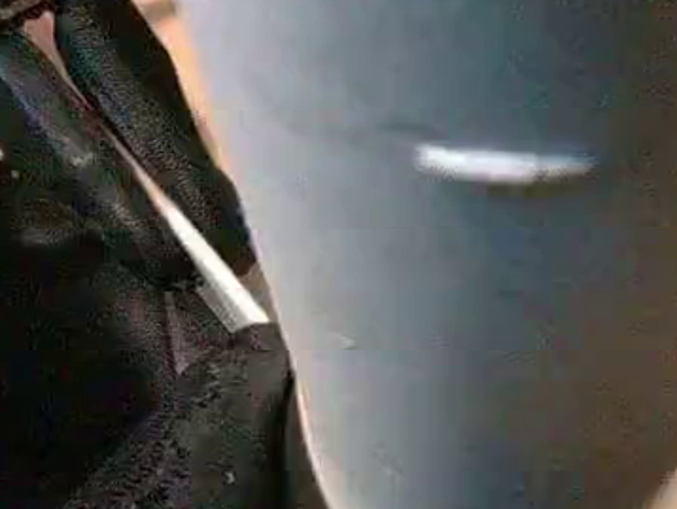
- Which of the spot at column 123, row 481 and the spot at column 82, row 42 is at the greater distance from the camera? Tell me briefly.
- Farther: the spot at column 82, row 42
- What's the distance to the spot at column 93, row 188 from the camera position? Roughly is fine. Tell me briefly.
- 185 mm, roughly.
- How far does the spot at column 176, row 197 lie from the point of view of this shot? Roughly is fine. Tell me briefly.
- It's roughly 194 mm from the lens.
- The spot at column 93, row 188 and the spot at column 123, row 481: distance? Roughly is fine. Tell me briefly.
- Somewhere around 119 mm.
